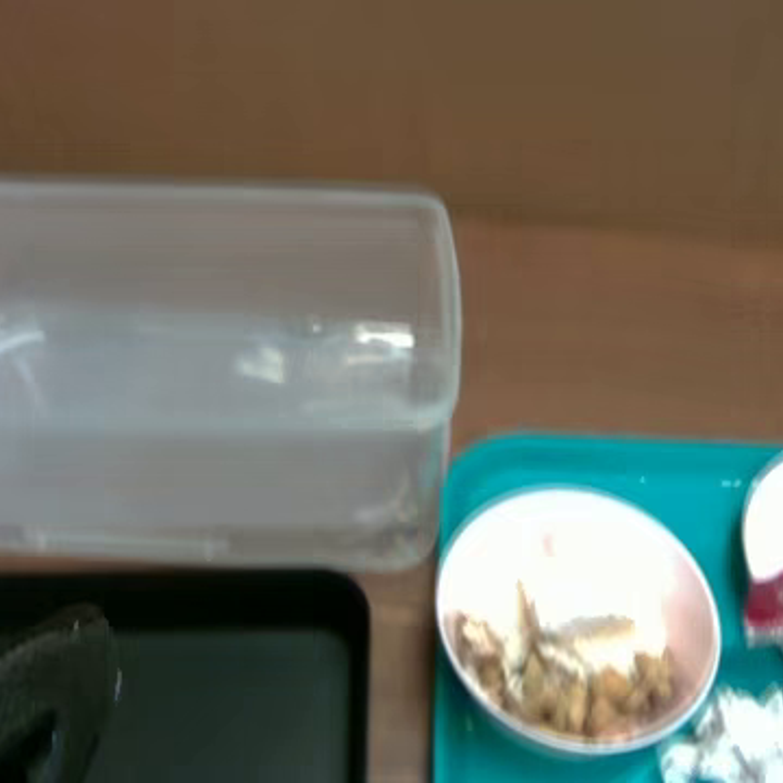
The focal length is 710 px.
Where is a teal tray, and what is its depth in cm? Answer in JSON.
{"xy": [681, 477], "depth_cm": 41.7}
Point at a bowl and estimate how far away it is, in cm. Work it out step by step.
Pixel: (562, 540)
Edges: (461, 679), (694, 562)
Span in the image = sqrt((694 - 461)^2 + (679 - 562)^2) = 261 px
Actual span ≈ 11.6 cm
Depth = focal length * actual span / span in the image = 710 * 11.6 / 261 = 31.6 cm
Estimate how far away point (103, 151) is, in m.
0.602
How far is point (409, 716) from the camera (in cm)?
30.8
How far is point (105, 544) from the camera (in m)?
0.354
